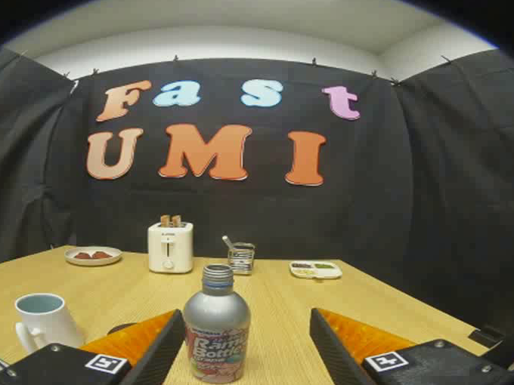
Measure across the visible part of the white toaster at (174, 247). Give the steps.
True size ~ 12.9 cm
Endpoints: (148, 247), (192, 247)
Apparent size = 192 - 148 = 44 px
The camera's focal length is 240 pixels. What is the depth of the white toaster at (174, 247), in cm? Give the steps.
Distance = focal length * true size / apparent size = 240 * 12.9 / 44 = 70.4 cm
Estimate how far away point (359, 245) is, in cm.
89.8
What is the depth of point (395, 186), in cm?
86.9
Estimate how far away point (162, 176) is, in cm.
94.5
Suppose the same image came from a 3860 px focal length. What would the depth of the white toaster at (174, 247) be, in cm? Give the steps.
Distance = focal length * true size / apparent size = 3860 * 12.9 / 44 = 1131.7 cm
